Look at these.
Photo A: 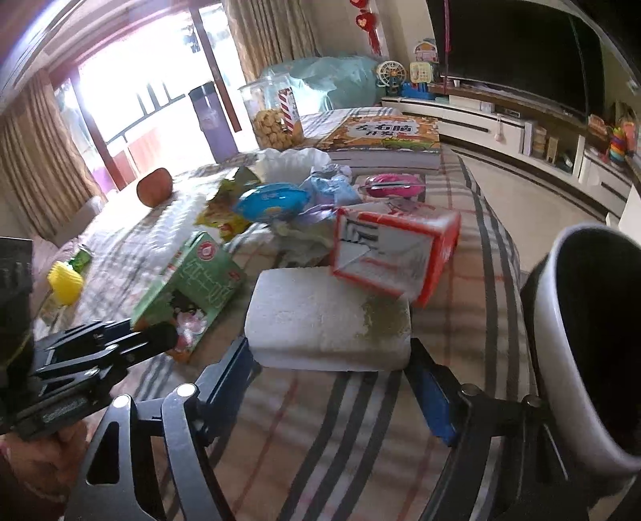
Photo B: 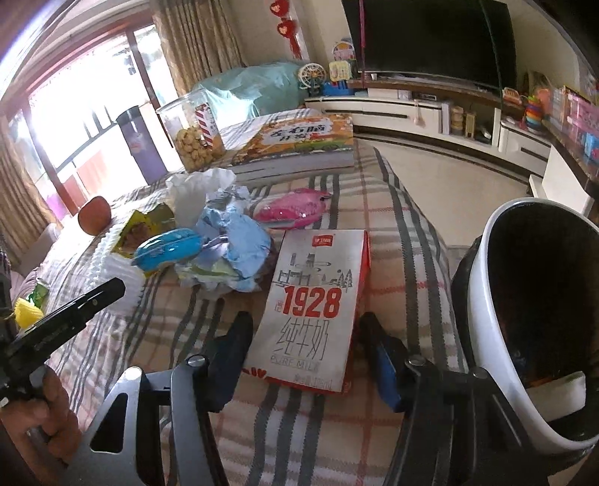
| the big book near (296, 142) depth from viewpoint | 28 cm |
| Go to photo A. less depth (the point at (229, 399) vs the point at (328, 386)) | the point at (229, 399) |
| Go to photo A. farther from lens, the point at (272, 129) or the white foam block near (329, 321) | the point at (272, 129) |
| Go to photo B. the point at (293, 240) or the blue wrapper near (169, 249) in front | the blue wrapper near (169, 249) |
